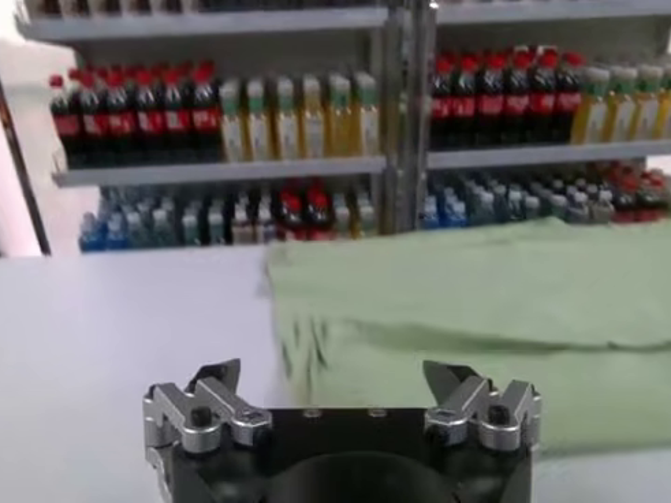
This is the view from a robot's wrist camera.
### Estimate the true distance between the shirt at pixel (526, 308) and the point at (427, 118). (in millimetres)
763 millimetres.

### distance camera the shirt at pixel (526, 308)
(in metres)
0.413 metres.

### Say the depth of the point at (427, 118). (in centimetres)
108.2 centimetres.

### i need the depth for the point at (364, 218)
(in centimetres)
127.6 centimetres.

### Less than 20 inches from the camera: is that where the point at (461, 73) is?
No.

